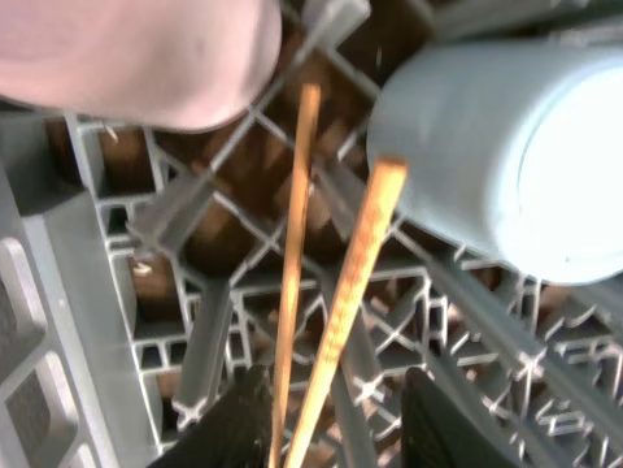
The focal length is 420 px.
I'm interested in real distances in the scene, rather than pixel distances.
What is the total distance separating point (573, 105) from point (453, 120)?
0.03 meters

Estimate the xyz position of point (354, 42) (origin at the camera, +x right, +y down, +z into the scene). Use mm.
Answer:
(18, -81, 176)

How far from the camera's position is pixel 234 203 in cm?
18.5

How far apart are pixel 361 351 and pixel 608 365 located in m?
0.18

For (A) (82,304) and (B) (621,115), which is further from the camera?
(A) (82,304)

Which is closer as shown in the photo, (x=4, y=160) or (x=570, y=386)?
(x=4, y=160)

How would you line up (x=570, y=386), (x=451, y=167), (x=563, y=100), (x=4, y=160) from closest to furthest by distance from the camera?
(x=563, y=100) < (x=451, y=167) < (x=4, y=160) < (x=570, y=386)

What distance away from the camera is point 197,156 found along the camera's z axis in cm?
18.5

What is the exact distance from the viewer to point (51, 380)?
14.4 centimetres

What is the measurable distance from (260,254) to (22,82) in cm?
11.1

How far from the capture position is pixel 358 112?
184 millimetres

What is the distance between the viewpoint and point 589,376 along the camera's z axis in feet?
0.74

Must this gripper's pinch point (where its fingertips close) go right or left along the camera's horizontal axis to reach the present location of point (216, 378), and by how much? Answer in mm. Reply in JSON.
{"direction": "left", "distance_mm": 35}

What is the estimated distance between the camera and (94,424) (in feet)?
0.53

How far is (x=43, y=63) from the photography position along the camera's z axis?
0.08 metres

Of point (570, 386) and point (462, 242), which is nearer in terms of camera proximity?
point (462, 242)

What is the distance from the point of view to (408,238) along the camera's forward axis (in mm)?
193

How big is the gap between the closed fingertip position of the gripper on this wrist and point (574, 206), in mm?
71

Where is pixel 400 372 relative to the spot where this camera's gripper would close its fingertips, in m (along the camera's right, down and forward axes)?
(0.043, 0.037, 0.123)

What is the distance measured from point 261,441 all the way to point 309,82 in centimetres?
14.0

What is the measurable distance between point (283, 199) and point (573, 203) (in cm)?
12.5

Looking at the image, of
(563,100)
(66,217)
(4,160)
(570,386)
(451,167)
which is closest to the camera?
(563,100)

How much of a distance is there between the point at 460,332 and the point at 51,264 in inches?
7.25

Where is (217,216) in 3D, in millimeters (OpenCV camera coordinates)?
(-43, -8, 198)

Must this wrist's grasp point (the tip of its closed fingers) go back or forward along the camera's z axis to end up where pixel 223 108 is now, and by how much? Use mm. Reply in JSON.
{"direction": "forward", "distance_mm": 47}

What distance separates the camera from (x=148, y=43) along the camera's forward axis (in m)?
0.09

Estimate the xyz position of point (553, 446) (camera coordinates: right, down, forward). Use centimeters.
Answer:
(12.9, 11.3, 21.8)
